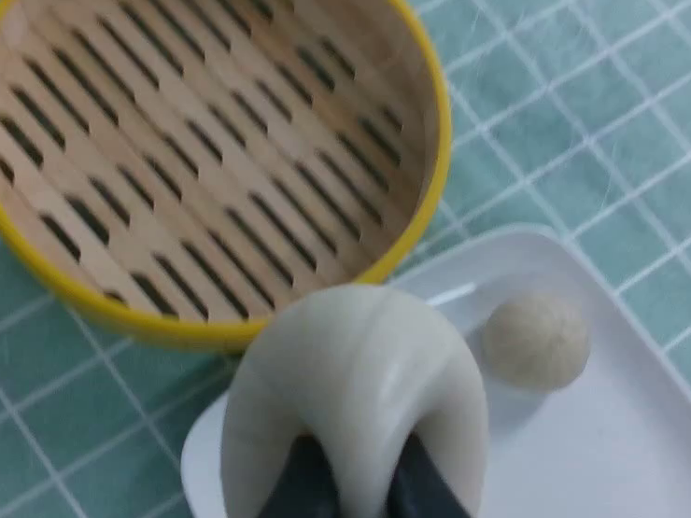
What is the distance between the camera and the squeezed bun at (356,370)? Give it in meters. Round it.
0.11 m
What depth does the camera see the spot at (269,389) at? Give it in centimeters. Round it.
12 cm
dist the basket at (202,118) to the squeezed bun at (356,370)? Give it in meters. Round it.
0.34 m
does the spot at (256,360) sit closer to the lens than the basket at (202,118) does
yes
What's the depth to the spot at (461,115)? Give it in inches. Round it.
19 in
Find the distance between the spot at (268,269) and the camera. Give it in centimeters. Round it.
41 cm
